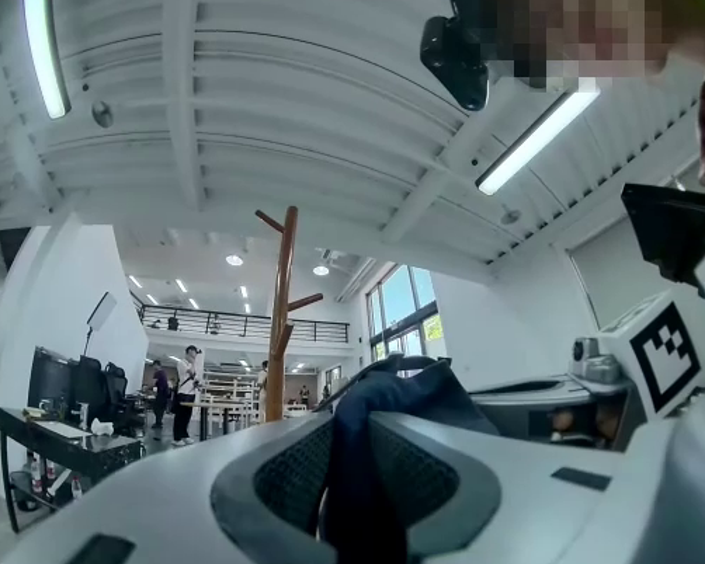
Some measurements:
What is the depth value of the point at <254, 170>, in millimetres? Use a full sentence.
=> The estimated depth of the point at <254, 170> from the camera is 1638 mm.
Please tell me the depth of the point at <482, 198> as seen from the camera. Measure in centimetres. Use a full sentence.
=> The estimated depth of the point at <482, 198> from the camera is 199.6 cm.
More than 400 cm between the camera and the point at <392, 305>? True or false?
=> true
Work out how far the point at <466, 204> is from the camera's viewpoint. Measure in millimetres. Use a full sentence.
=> Looking through the camera, the point at <466, 204> is about 2068 mm away.
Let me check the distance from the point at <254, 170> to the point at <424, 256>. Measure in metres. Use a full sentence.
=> The distance of the point at <254, 170> from the point at <424, 256> is about 2.072 m.
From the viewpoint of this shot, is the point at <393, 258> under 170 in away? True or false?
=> true
